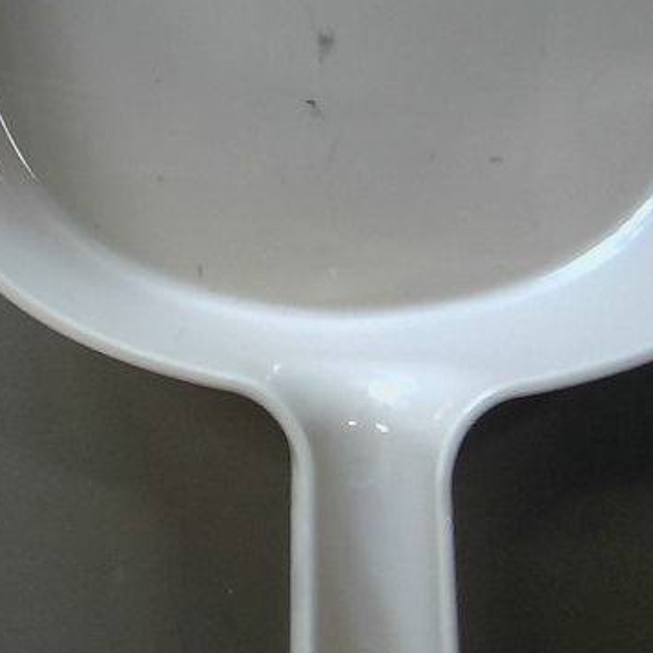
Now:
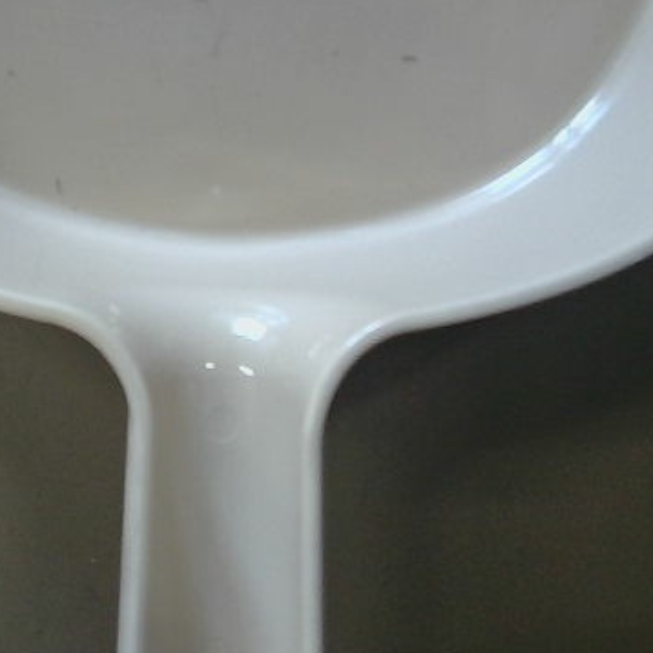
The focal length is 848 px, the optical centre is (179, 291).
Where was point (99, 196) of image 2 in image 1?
[235, 279]
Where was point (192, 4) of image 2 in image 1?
[311, 120]
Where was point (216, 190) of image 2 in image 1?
[333, 273]
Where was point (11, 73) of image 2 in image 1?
[161, 180]
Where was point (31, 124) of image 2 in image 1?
[178, 221]
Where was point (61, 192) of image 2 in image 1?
[203, 277]
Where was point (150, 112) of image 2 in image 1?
[277, 209]
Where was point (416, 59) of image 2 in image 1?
[502, 160]
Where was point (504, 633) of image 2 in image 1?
out of view
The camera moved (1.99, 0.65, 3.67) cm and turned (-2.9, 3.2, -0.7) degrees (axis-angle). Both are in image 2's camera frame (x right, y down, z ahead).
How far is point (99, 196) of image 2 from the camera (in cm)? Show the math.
Match in image 1: (235, 279)
Lens distortion: small
With the camera's turn undone = (235, 279) rotated by (2.9, -3.2, 0.7) degrees = (188, 236)
Shift in x = 188 − 99 = 89 px
Pixels from centre = 188 − 179 = 9 px
Depth = (focal length × move right − pixels from centre × move ahead) / shift = (848 × 1.99 − 9 × 3.67) / 89 = (1687.52 − 33.03) / 89 = 1654.49 / 89 = 18.6 cm
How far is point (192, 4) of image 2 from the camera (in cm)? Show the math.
Match in image 1: (311, 120)
Lens distortion: small
With the camera's turn undone = (311, 120) rotated by (2.9, -3.2, 0.7) degrees = (266, 78)
Shift in x = 266 − 192 = 74 px
Pixels from centre = 266 − 179 = 87 px
Depth = (focal length × move right − pixels from centre × move ahead) / shift = (848 × 1.99 − 87 × 3.67) / 74 = (1687.52 − 319.29) / 74 = 1368.23 / 74 = 18.5 cm
